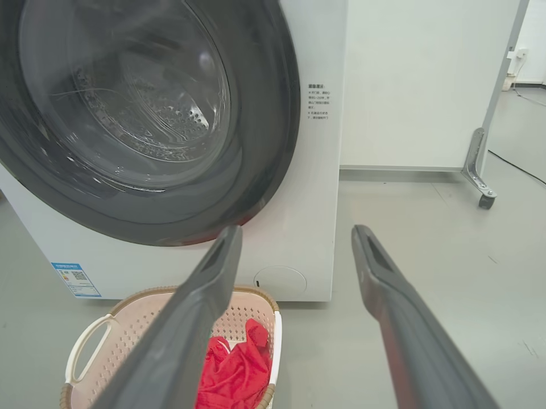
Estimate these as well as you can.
Question: The surface at [254, 352] to the surface at [24, 83], how far?
(A) 4660 mm
(B) 2295 mm
(C) 1130 mm
(D) 557 mm
Answer: D

Question: The surface at [89, 192] to the surface at [286, 320], how far?
(A) 175 mm
(B) 284 mm
(C) 461 mm
Answer: C

Question: The surface at [482, 147] to the surface at [154, 19], how far?
(A) 677 mm
(B) 1906 mm
(C) 1136 mm
(D) 404 mm
Answer: C

Question: Figure out the depth difference between the surface at [286, 320] and the closer surface at [154, 19]
(A) 125 mm
(B) 361 mm
(C) 212 mm
Answer: C

